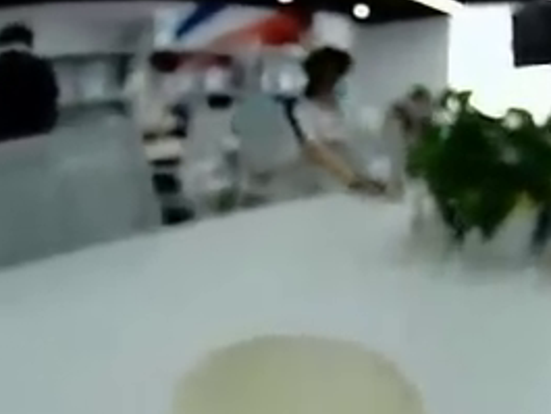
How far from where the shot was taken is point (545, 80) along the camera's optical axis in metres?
4.676

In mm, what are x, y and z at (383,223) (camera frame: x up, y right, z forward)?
(-36, 247, 994)

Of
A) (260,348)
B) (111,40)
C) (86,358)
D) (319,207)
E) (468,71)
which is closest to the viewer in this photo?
(260,348)

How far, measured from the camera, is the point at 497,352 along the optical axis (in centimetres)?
44.7

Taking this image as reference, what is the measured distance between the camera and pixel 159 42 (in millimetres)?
4975

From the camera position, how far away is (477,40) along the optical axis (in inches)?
211.76

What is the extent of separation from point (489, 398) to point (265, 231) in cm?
64.6

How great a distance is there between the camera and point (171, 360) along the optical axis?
469 mm

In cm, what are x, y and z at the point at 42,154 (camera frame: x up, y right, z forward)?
(12.6, -50.9, 87.6)

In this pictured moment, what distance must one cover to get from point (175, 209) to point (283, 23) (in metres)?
4.271

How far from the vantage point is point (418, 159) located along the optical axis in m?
0.735

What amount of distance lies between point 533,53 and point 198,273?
6.505 ft

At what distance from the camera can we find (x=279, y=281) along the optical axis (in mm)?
686

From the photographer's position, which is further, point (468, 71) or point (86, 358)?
point (468, 71)

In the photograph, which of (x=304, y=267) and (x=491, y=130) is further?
(x=304, y=267)

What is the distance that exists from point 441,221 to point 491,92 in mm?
5446

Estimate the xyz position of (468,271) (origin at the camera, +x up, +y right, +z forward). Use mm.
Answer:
(-102, 326, 692)

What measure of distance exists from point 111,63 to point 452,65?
177.39 inches

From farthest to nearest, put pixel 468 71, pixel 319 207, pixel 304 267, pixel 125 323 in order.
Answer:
pixel 468 71 > pixel 319 207 > pixel 304 267 > pixel 125 323

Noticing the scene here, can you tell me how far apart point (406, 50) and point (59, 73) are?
4853 mm

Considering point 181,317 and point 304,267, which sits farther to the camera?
point 304,267

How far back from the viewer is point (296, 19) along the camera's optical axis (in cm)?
606.4

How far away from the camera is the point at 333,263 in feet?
2.493
